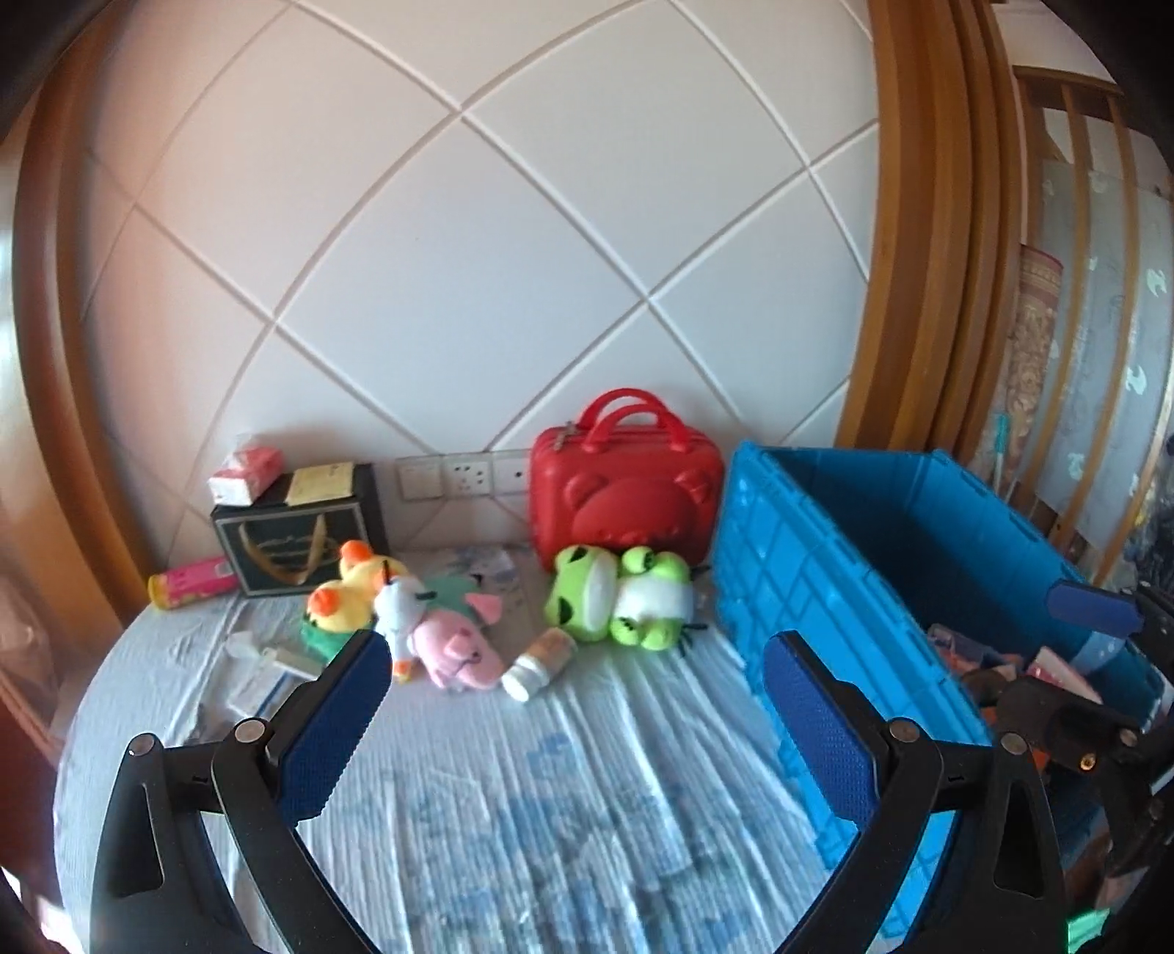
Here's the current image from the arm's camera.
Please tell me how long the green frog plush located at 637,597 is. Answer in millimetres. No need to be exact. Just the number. 201
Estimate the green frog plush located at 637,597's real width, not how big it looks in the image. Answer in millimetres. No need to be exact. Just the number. 127
